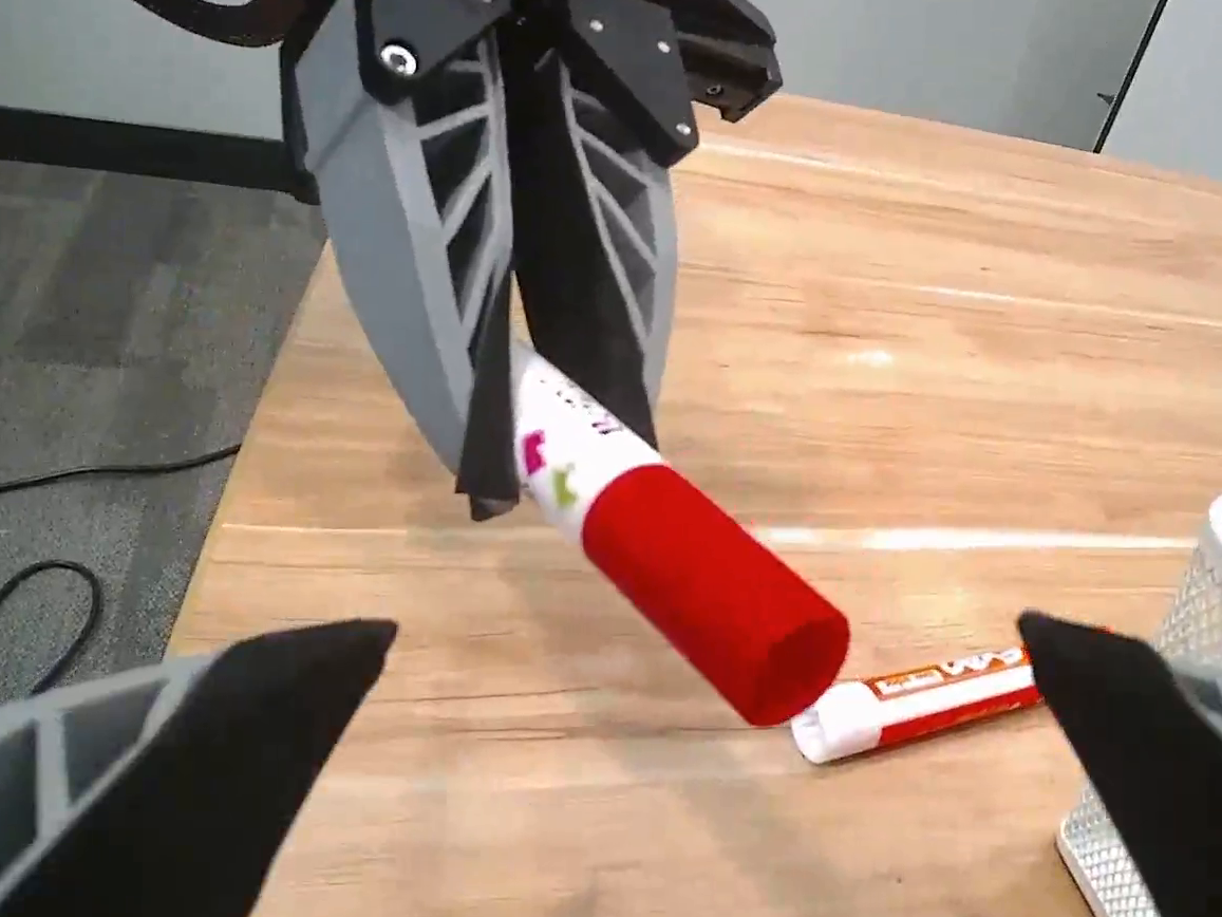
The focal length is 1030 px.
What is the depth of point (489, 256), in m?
0.152
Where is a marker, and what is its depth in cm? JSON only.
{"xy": [702, 581], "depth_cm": 12.0}
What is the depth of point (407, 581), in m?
0.288
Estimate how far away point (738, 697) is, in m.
0.115
